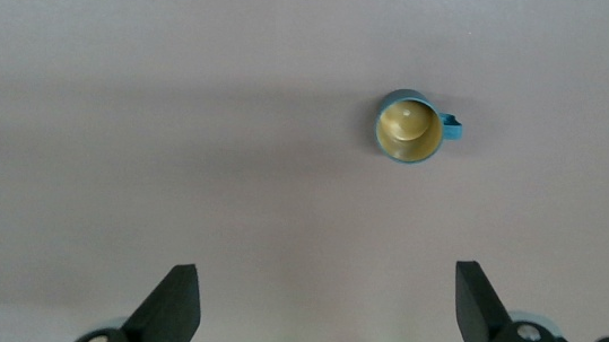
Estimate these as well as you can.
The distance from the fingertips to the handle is 15 inches.
